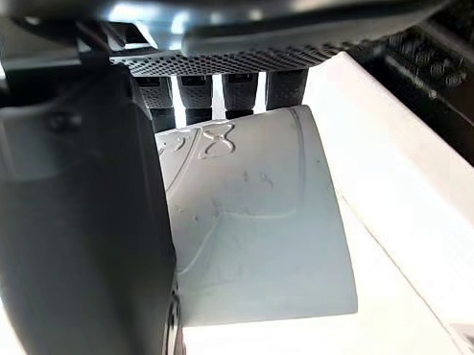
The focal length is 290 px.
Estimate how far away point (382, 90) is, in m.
0.355
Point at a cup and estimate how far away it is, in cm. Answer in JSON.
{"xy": [254, 215], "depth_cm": 9.0}
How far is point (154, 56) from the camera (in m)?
0.084
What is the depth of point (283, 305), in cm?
8.3
